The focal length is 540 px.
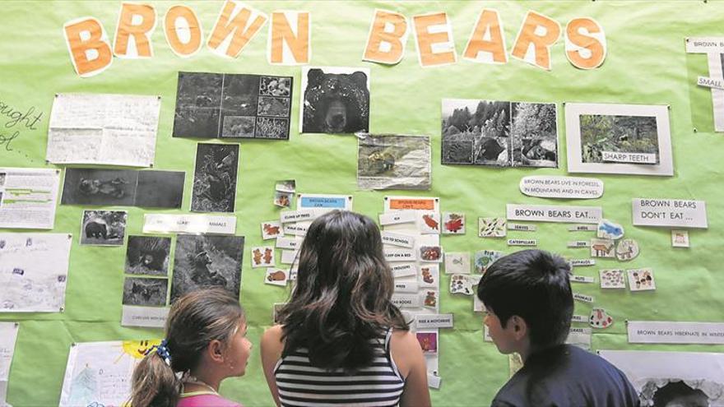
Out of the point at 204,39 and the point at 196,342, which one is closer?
the point at 196,342

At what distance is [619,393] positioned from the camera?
0.94 meters

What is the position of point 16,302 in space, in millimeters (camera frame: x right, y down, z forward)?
(-1033, 295, 1624)

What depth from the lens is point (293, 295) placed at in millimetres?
1121

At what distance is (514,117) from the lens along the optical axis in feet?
5.65

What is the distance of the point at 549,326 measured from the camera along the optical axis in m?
1.00

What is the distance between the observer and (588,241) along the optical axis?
65.3 inches

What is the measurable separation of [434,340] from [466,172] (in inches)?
20.6

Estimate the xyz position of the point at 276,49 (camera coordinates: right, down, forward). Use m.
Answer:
(-0.28, -0.50, 1.76)

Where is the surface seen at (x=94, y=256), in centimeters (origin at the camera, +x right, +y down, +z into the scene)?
(-81, 16, 164)

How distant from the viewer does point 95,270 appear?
163cm

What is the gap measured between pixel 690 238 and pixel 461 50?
3.02ft

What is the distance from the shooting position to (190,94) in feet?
5.68

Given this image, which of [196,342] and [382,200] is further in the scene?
[382,200]

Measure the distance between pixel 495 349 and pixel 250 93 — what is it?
1090 millimetres

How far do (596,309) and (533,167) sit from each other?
47cm

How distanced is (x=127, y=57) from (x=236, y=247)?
28.4 inches

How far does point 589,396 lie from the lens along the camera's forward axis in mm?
913

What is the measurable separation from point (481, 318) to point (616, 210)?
536 mm

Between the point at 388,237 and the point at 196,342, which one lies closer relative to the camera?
the point at 196,342

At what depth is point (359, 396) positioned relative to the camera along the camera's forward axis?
1.03 m
